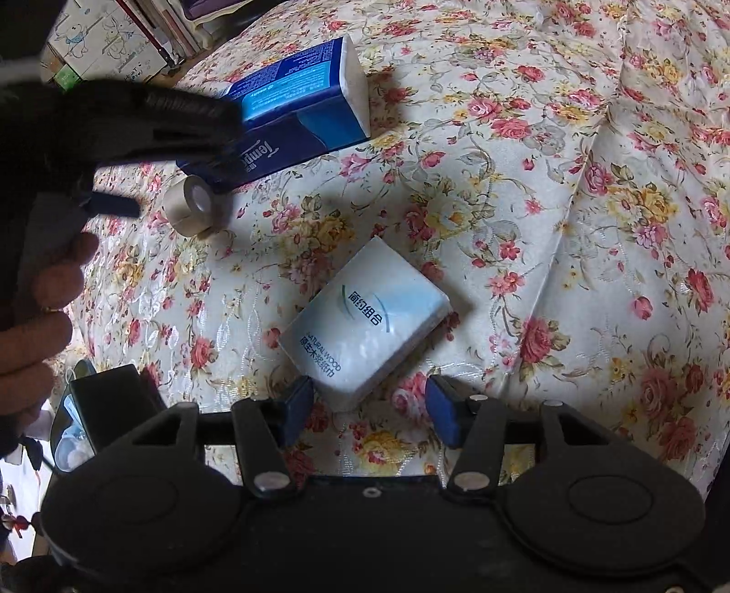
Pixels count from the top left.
Give the pixel coordinates of the floral bedspread. <547, 182>
At which pixel can you see a blue pack, and how far away, in cm? <310, 95>, 19.2 cm
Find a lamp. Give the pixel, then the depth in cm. Can't see any lamp.
What is the depth value of the spot at <477, 476>? I need it in cm. 5.8 cm.
What depth would a depth sensor at the camera report for the tape roll? I need it in cm. 23.0 cm.
